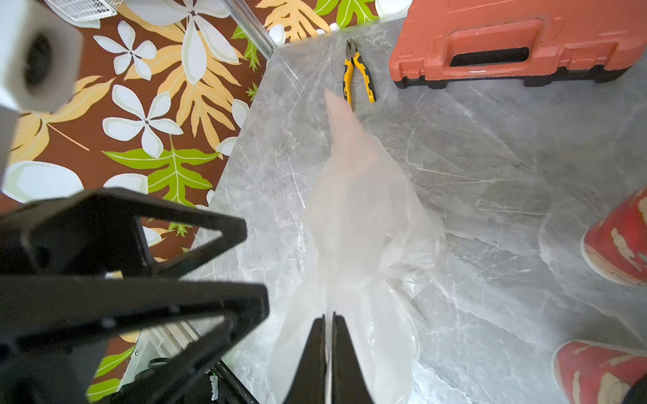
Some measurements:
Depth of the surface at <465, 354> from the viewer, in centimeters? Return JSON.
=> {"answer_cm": 25.6}
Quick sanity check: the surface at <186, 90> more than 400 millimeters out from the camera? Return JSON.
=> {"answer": true}
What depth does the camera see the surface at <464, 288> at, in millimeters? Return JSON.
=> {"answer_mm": 274}
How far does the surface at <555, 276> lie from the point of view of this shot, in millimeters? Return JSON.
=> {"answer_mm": 238}
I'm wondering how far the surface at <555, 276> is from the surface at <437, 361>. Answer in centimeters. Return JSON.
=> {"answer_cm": 15.2}
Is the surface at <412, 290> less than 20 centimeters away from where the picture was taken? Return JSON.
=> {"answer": false}
